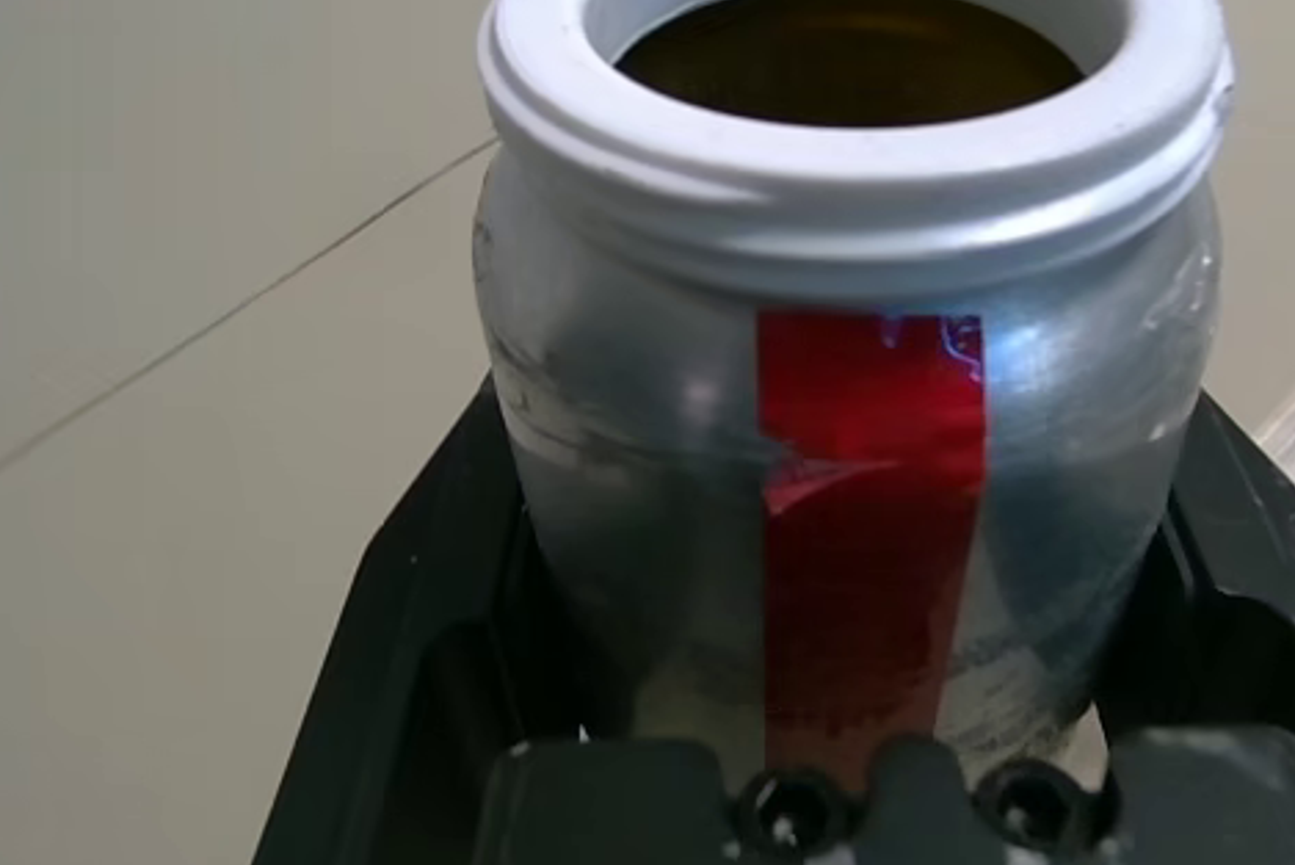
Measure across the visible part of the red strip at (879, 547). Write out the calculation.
Actual size ≈ 1.3 cm
Opposite edges: (767, 550), (971, 546)
Apparent size = √((971 − 767)² + (550 − 546)²) = 204 px
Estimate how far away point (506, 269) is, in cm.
7.2
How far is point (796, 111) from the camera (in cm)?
9.2
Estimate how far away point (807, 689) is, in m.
0.075
